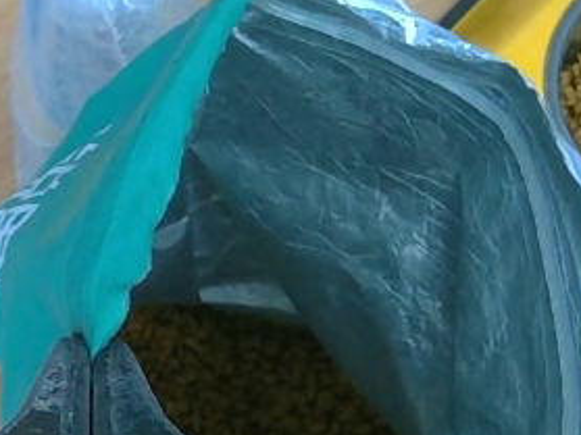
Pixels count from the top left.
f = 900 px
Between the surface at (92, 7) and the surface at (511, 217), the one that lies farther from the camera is the surface at (92, 7).
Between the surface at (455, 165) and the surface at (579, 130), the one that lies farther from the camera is the surface at (579, 130).
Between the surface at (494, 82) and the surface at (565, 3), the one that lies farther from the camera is the surface at (565, 3).
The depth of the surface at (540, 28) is 485 mm.
